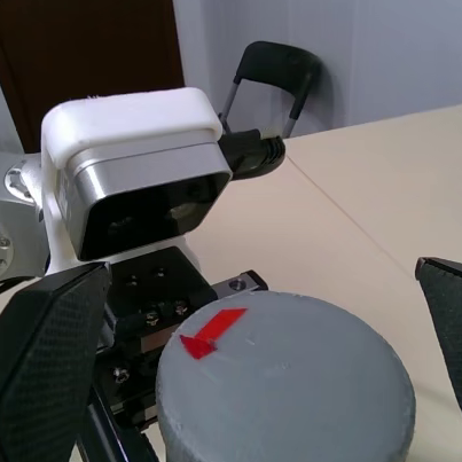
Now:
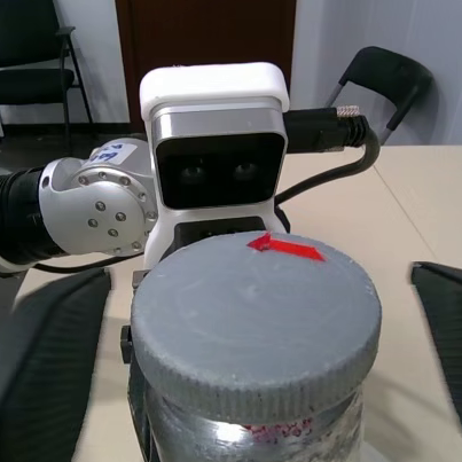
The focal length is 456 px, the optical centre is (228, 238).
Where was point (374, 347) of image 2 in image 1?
moved
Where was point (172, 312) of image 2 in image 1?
moved
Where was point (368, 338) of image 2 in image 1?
moved
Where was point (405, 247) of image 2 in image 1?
[341, 235]
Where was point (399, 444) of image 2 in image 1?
hidden
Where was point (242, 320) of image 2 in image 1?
moved
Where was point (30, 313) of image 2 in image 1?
on the gripper
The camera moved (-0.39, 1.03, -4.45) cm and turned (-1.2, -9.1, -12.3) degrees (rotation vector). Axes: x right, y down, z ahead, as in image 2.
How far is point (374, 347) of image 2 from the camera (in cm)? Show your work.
In image 1: it moved, so can't triangulate
Depth by eye ≈ 8.0 cm
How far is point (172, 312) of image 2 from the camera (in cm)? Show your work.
In image 1: it moved, so can't triangulate
Depth by eye ≈ 8.2 cm
